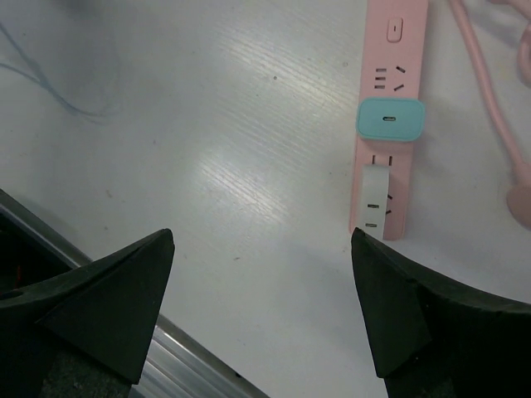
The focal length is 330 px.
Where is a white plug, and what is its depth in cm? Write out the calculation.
Pixel: (375, 195)
Edge pixels: (360, 200), (386, 203)
Size in the image = sqrt((386 - 360)**2 + (203 - 200)**2) = 26 px
Physical size ~ 1.7 cm
Distance = focal length * physical size / size in the image = 330 * 1.7 / 26 = 21.6 cm
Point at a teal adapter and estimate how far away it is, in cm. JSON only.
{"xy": [390, 120], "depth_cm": 21.6}
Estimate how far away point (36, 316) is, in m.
0.065
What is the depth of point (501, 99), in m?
0.256
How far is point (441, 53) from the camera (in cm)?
26.4
